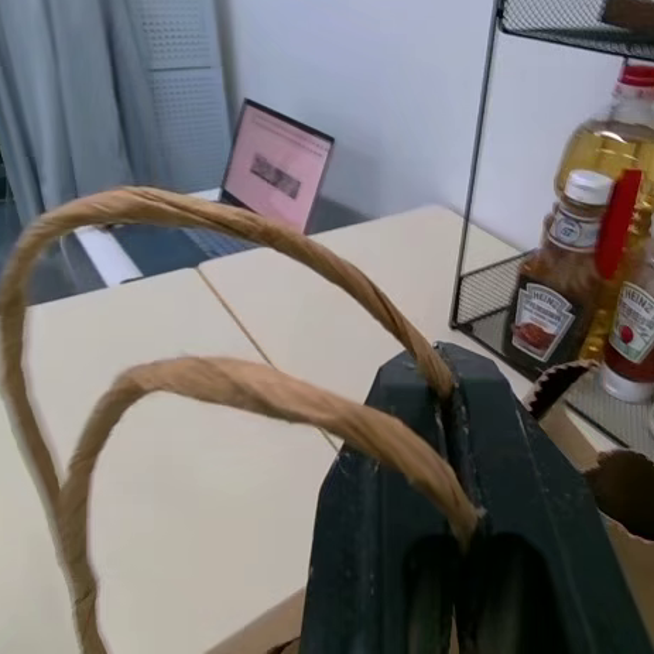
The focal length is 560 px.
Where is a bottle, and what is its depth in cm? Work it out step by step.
Position in the image: (551, 311)
Edge pixels: (523, 263), (599, 283)
Size in the image = sqrt((599 - 523)^2 + (283 - 263)^2) = 79 px
Real size ≈ 6.5 cm
Depth = focal length * real size / size in the image = 560 * 6.5 / 79 = 46.1 cm
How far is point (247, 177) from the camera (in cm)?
113.4
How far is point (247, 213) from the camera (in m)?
0.07
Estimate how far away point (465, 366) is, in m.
0.08
